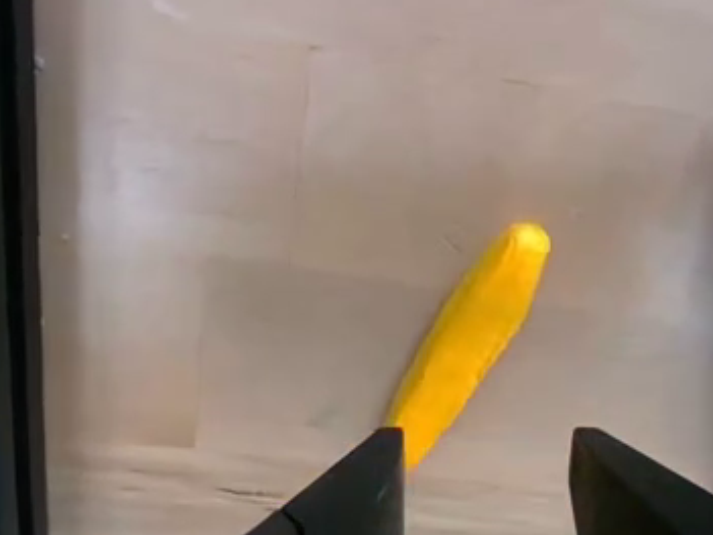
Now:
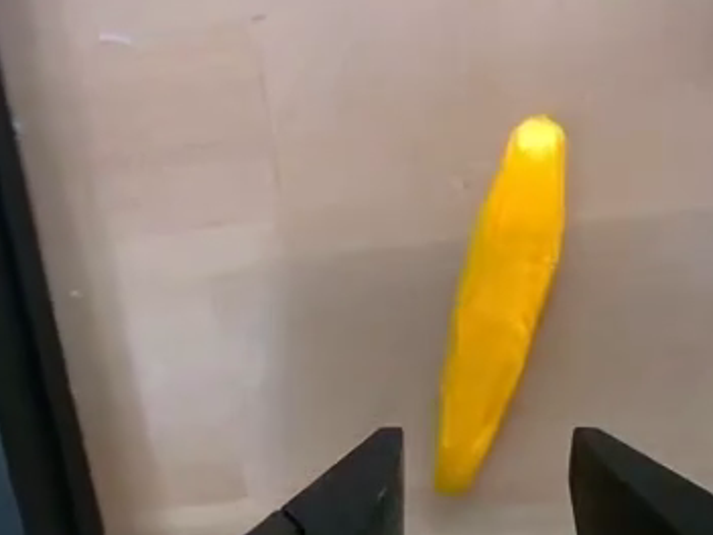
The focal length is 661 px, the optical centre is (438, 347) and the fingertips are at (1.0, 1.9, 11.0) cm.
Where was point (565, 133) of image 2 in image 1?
[550, 243]
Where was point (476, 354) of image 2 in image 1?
[433, 391]
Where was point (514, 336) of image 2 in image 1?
[466, 385]
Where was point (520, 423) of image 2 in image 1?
[450, 440]
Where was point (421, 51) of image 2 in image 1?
[452, 134]
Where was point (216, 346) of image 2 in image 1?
[193, 317]
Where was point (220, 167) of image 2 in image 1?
[242, 165]
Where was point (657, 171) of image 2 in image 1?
[603, 285]
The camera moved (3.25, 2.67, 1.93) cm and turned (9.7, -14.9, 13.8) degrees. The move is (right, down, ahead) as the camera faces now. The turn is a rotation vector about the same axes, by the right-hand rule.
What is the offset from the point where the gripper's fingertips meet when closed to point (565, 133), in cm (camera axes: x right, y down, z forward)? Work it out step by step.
Match in image 1: (550, 243)
Lens distortion: small
Corrected for the turn = (550, 243) rotated by (-9.7, 14.9, -13.8) degrees = (717, 305)
Disparity in y = 305 - 133 = 172 px
Pixels from centre = 305 - 347 = -42 px
Depth = (focal length · move down - pixels from centre · move ahead) / disparity = (661 · 2.67 - (-42) · 1.93) / 172 = (1764.87 - (-81.06)) / 172 = 1845.93 / 172 = 10.7 cm
Right of the camera = (x - centre x) · depth / focal length = (565 - 438) · 10.7 / 661 = 2.1 cm
Down from the camera = (y - centre y) · depth / focal length = (133 - 347) · 10.7 / 661 = -3.5 cm
From the fingertips = (right, down, depth) - fingertips = (2.1, -3.5, 10.7) - (1.0, 1.9, 11.0) = (1.1, -5.4, -0.3) cm
Between the fingers? no
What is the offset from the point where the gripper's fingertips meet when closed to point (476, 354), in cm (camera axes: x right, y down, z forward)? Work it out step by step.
Match in image 1: (433, 391)
Lens distortion: small
Corrected for the turn = (433, 391) rotated by (-9.7, 14.9, -13.8) degrees = (635, 487)
Disparity in x = 635 - 476 = 159 px
Pixels from centre = 635 - 438 = 197 px
Depth = (focal length · move right - pixels from centre · move ahead) / disparity = (661 · 3.25 - 197 · 1.93) / 159 = (2148.25 - 380.21) / 159 = 1768.04 / 159 = 11.1 cm
Right of the camera = (x - centre x) · depth / focal length = (476 - 438) · 11.1 / 661 = 0.6 cm
Down from the camera = (y - centre y) · depth / focal length = (354 - 347) · 11.1 / 661 = 0.1 cm
From the fingertips = (right, down, depth) - fingertips = (0.6, 0.1, 11.1) - (1.0, 1.9, 11.0) = (-0.4, -1.8, 0.1) cm
Between the fingers? maybe
